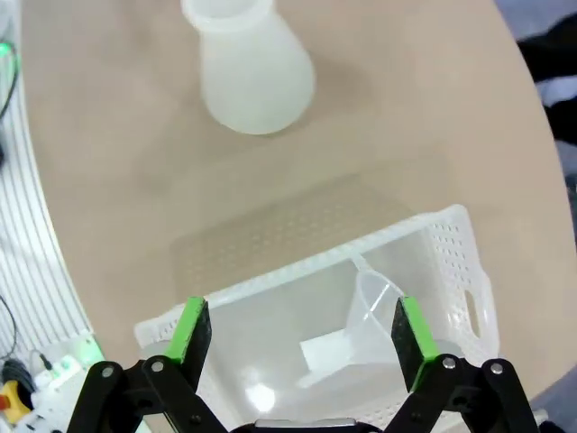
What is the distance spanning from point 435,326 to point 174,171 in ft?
1.037

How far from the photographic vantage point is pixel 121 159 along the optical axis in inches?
12.09

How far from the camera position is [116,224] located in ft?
1.025

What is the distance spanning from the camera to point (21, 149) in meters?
0.449

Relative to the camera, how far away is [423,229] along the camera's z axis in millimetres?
307

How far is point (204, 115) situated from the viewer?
11.92 inches

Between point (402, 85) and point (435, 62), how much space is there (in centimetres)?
5.0

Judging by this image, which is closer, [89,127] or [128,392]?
[128,392]

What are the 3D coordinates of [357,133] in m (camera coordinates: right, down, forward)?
(0.065, -0.085, 0.302)

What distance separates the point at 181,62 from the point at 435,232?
1.002ft

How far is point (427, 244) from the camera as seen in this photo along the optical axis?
1.011ft

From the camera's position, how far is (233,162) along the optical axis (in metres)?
0.306

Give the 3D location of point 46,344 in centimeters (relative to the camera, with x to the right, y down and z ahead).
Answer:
(-46.4, 23.5, 47.0)

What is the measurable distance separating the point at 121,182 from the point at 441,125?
0.335 m

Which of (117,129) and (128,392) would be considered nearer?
(128,392)

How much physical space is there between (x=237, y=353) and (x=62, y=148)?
304mm

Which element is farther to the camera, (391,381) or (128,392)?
(391,381)

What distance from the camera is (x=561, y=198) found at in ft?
0.992

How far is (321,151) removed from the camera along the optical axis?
30.4 centimetres

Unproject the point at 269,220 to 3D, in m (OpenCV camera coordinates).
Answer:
(-0.019, -0.001, 0.310)

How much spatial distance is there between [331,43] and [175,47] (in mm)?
162
